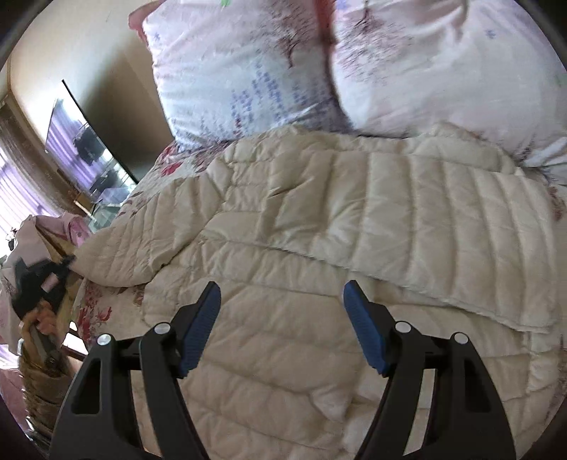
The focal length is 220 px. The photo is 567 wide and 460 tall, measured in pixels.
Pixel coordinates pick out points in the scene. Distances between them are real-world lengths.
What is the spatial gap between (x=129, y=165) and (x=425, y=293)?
0.958 meters

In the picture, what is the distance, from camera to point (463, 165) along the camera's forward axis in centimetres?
18.6

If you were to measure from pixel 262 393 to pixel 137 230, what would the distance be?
0.326 meters

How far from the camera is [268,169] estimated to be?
280 millimetres

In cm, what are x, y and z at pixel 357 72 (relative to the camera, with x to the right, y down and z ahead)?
(10.3, -21.7, 22.3)

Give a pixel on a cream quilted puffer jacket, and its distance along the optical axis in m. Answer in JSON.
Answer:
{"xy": [319, 212], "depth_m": 0.223}

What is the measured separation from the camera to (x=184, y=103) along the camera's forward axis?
35.4cm

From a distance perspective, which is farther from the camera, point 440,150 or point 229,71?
point 229,71

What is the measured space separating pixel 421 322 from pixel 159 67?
0.582 m

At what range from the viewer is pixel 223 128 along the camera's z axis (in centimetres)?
36.8

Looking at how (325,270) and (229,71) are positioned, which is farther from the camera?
(229,71)

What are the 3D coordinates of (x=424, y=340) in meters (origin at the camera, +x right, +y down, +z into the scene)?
(0.055, 0.041, 0.062)

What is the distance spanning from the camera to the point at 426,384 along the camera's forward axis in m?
0.100

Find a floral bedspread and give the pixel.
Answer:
[92,311]

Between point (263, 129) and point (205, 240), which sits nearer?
point (205, 240)

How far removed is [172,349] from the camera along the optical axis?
6.4cm

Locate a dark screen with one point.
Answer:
(85, 142)

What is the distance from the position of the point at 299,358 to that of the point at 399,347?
0.100 meters

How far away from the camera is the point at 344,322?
0.151 metres

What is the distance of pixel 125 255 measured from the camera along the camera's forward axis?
0.302 metres
